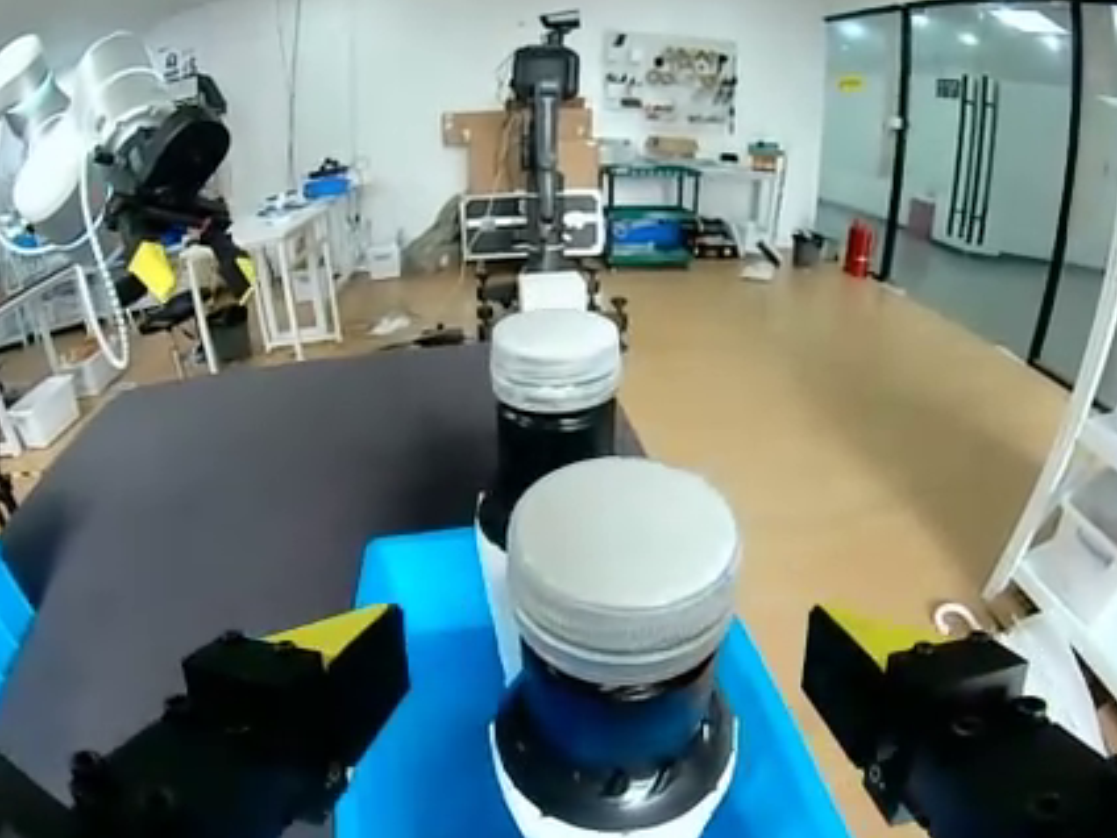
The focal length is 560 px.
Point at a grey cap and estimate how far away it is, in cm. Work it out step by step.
Pixel: (623, 541)
Opposite edges: (509, 571), (736, 571)
Apparent span = 736 - 509 = 227 px
True span ≈ 3.2 cm
Distance = focal length × true span / apparent span = 560 × 3.2 / 227 = 7.9 cm
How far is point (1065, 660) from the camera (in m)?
0.866
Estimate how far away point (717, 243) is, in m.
4.129
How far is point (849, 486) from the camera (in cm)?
173.0
